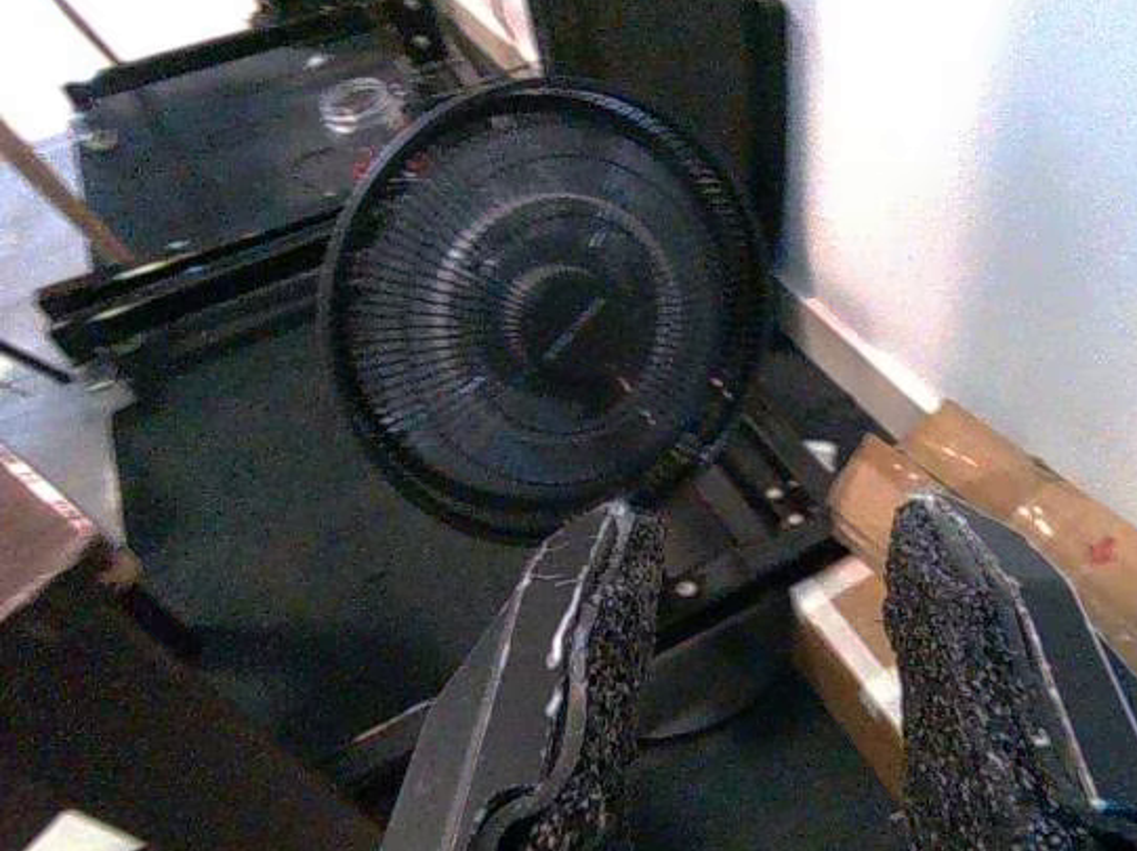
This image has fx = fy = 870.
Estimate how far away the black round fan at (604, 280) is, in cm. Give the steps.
True span: about 32.2 cm
Opposite edges: (335, 371), (756, 230)
Apparent span = sqrt((756 - 335)^2 + (371 - 230)^2) = 444 px
Distance = focal length * true span / apparent span = 870 * 32.2 / 444 = 63.1 cm
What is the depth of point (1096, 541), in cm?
73.3
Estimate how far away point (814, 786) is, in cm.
82.9
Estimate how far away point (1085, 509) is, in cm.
74.9
